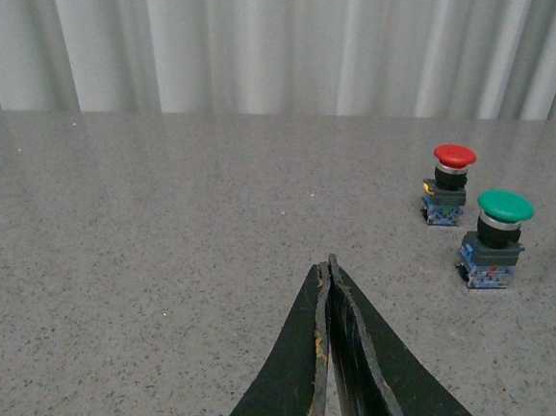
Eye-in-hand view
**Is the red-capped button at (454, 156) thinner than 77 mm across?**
Yep.

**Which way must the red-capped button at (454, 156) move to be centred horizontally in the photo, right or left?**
left

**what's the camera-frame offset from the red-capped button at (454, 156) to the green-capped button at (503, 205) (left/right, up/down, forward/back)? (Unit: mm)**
6 right / 43 down / 70 back

